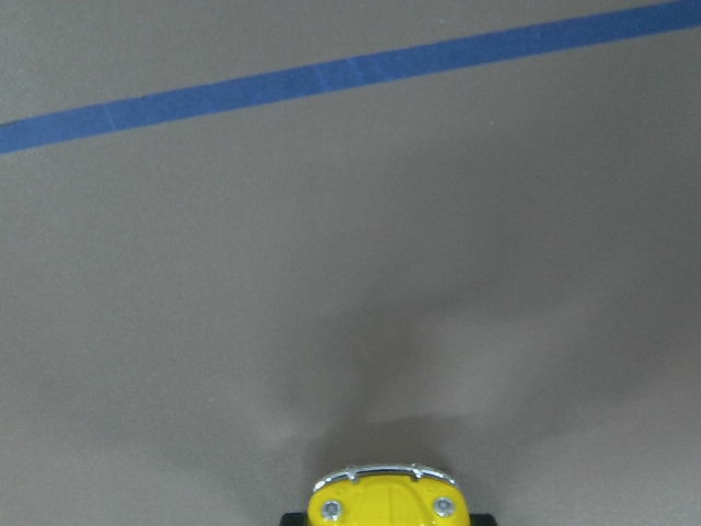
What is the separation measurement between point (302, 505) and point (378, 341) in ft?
0.194

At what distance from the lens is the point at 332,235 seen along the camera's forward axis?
170 millimetres

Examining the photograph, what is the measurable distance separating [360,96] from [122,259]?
0.317 ft

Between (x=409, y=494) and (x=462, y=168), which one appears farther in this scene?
(x=462, y=168)

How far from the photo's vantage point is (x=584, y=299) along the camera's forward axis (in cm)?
17.0

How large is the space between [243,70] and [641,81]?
0.443 ft

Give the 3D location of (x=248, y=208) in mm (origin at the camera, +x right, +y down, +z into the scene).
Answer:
(-34, -19, 170)

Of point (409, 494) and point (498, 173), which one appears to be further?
point (498, 173)

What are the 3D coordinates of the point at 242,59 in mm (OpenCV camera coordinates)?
(-36, -70, 172)

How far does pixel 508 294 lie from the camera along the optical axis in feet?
0.557

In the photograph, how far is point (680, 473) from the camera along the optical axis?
168mm

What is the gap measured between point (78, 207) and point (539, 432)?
171 mm

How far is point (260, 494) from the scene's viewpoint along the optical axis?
167 mm

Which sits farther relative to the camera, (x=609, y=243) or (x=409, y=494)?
(x=609, y=243)

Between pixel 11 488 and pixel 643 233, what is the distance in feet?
0.742

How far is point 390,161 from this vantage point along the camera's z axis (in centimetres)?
17.1

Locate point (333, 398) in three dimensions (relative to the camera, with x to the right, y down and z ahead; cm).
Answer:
(-0.6, 4.4, 16.8)

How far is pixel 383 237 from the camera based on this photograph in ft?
0.558

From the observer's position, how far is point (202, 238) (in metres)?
0.170

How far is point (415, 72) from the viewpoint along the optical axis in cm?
17.2

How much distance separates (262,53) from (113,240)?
0.080 m
